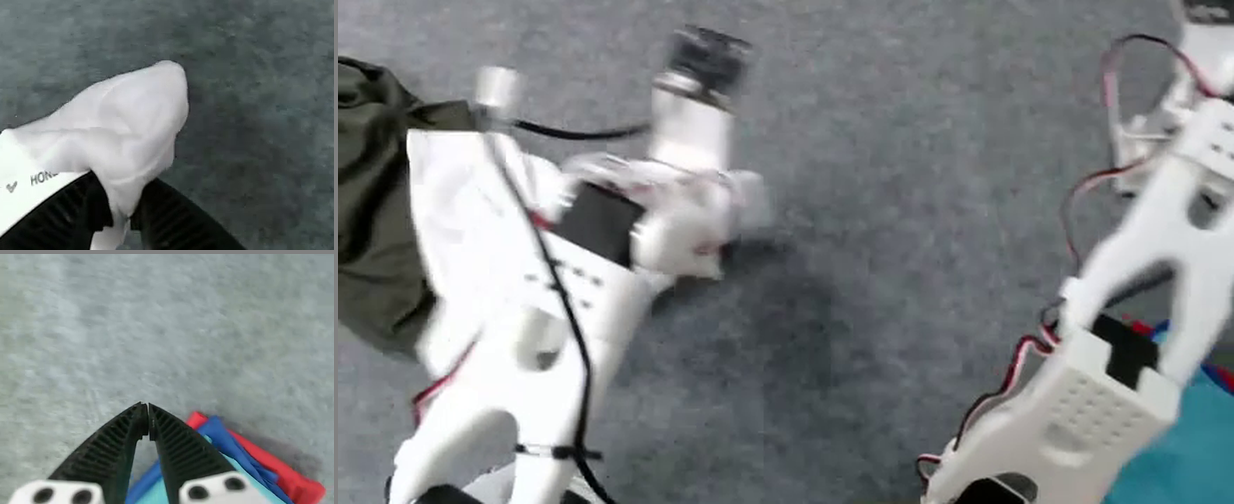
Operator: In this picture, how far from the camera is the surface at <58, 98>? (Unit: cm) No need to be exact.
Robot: 25 centimetres.
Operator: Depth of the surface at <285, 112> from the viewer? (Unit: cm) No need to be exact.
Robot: 26 centimetres.
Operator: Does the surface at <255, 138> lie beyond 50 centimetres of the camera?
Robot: No.
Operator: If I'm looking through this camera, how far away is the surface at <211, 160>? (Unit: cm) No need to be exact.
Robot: 25 centimetres.
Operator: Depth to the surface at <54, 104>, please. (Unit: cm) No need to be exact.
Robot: 25 centimetres.
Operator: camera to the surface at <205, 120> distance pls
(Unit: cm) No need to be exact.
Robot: 25 centimetres.
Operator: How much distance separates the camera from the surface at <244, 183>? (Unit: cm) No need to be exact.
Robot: 25 centimetres.
